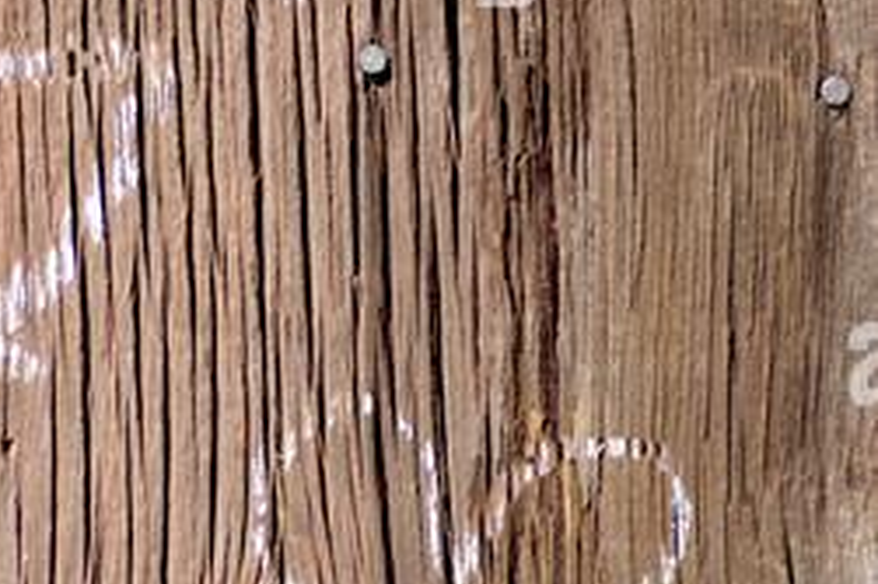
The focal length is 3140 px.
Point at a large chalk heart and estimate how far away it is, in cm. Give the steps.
Pixel: (449, 533)
Edge pixels: (253, 529), (690, 519)
Span in the image = √((690 - 253)² + (529 - 519)²) = 437 px
Actual span ≈ 11.6 cm
Distance = focal length × actual span / span in the image = 3140 × 11.6 / 437 = 83.4 cm
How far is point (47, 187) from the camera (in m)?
0.83
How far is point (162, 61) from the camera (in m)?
0.83
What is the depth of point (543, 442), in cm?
82.8
